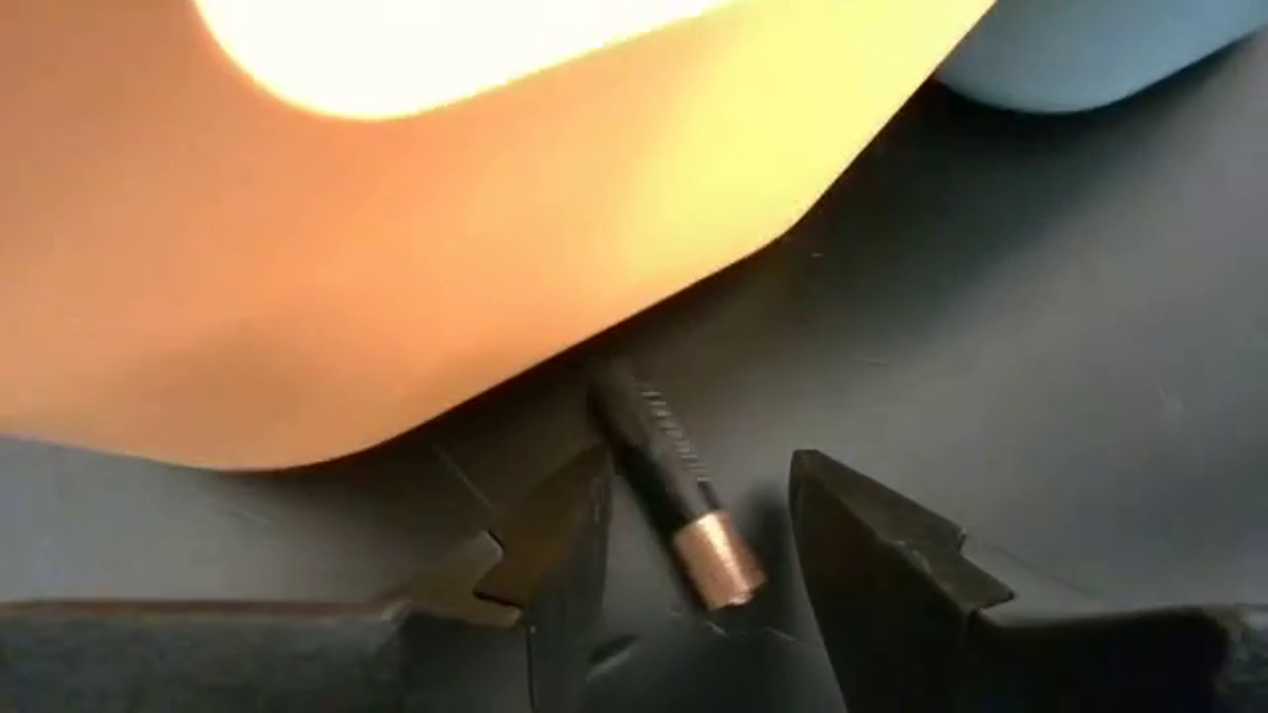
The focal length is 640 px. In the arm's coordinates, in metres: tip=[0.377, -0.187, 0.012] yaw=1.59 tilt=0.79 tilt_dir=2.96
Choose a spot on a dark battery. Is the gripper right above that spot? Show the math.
Dark battery: pixel (654, 460)
Where the gripper would land: (685, 487)
Error right in the picture ≈ -0.006 m
Error up in the picture ≈ 0.005 m
Picture right, in the arm's axes = (cos(yaw), sin(yaw)) = (cos(1.59), sin(1.59)) = (-0.019, 1.000)
Picture up, in the arm's axes = (-sin(yaw), cos(yaw)) = (-1.000, -0.019)
Move = error right · picture right + error up · picture up = -0.006 · (-0.019, 1.000) + 0.005 · (-1.000, -0.019) = (-0.005, -0.006) m
Target = tip + move = (0.377, -0.187) + (-0.005, -0.006) = (0.372, -0.193) m
Distance to move = √((-0.005)² + (-0.006)²) = 0.008 m
Lined up (within 0.02 m)? 0.008 < 0.02, so yes
